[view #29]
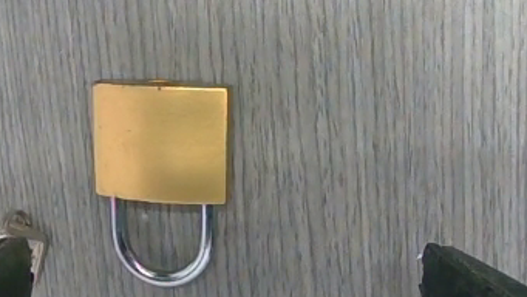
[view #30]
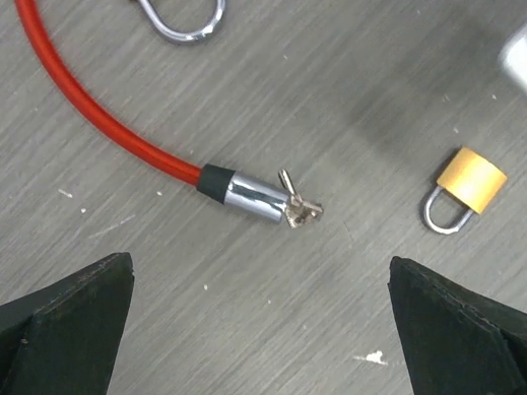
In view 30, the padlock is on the right.
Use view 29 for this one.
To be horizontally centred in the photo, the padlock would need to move right.
